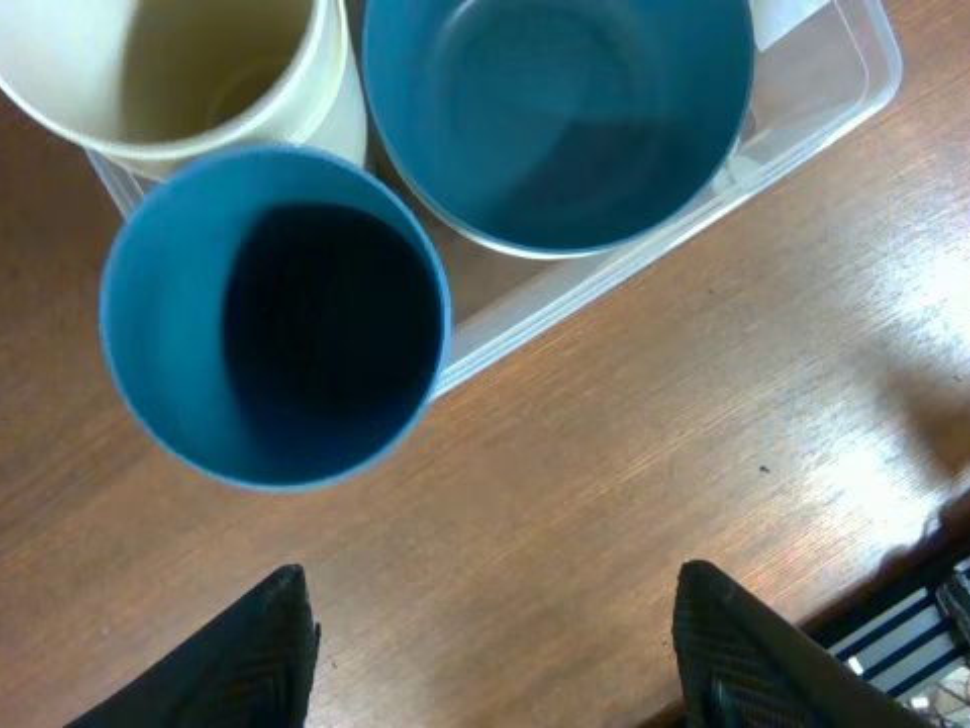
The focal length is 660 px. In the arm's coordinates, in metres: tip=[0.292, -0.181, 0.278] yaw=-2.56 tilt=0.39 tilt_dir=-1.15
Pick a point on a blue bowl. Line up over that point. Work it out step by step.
Blue bowl: pixel (560, 104)
Where the gripper would land: (468, 386)
Offset right in the picture: about 0.047 m
Offset up in the picture: about 0.153 m
Picture right, in the arm's axes = (cos(yaw), sin(yaw)) = (cos(-2.56), sin(-2.56)) = (-0.836, -0.549)
Picture up, in the arm's axes = (-sin(yaw), cos(yaw)) = (0.549, -0.836)
Move = offset right * picture right + offset up * picture up = 0.047 * (-0.836, -0.549) + 0.153 * (0.549, -0.836) = (0.045, -0.154) m
Target = tip + move = (0.292, -0.181) + (0.045, -0.154) = (0.337, -0.335) m
Distance to move = sqrt(0.045^2 + (-0.154)^2) = 0.160 m
Already lined up (within 0.02 m)? 0.160 >= 0.02, so no
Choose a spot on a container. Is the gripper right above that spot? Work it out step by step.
Container: pixel (829, 63)
Where the gripper would land: (468, 386)
Offset right in the picture: about 0.174 m
Offset up in the picture: about 0.166 m
Picture right, in the arm's axes = (cos(yaw), sin(yaw)) = (cos(-2.56), sin(-2.56)) = (-0.836, -0.549)
Picture up, in the arm's axes = (-sin(yaw), cos(yaw)) = (0.549, -0.836)
Move = offset right * picture right + offset up * picture up = 0.174 * (-0.836, -0.549) + 0.166 * (0.549, -0.836) = (-0.054, -0.234) m
Target = tip + move = (0.292, -0.181) + (-0.054, -0.234) = (0.238, -0.415) m
Distance to move = sqrt((-0.054)^2 + (-0.234)^2) = 0.240 m
Lined up (within 0.02 m)? 0.240 >= 0.02, so no
